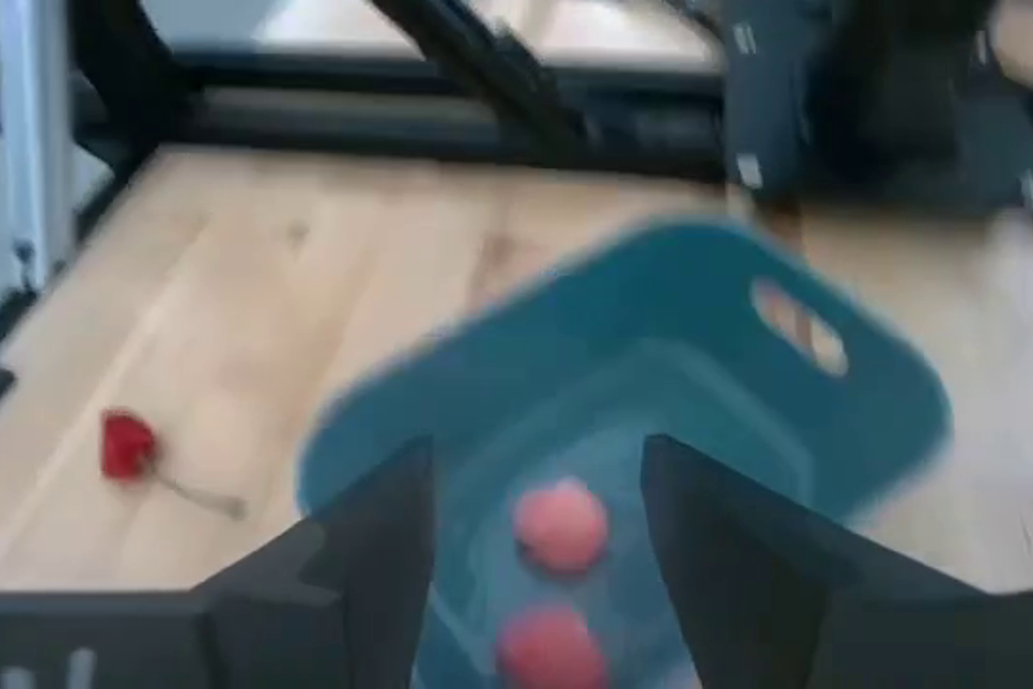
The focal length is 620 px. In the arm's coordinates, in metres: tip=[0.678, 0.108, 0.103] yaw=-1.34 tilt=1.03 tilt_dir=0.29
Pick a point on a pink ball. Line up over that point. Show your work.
Pink ball: pixel (561, 527)
Where the gripper would land: (561, 602)
Error right in the picture: about 0.001 m
Error up in the picture: about 0.022 m
Picture right, in the arm's axes = (cos(yaw), sin(yaw)) = (cos(-1.34), sin(-1.34)) = (0.229, -0.973)
Picture up, in the arm's axes = (-sin(yaw), cos(yaw)) = (0.973, 0.229)
Move = error right * picture right + error up * picture up = 0.001 * (0.229, -0.973) + 0.022 * (0.973, 0.229) = (0.022, 0.004) m
Goal = tip + move = (0.678, 0.108) + (0.022, 0.004) = (0.700, 0.112) m
Length of the move = sqrt(0.022^2 + 0.004^2) = 0.022 m
Lined up before the move (within 0.02 m)? 0.022 >= 0.02, so no
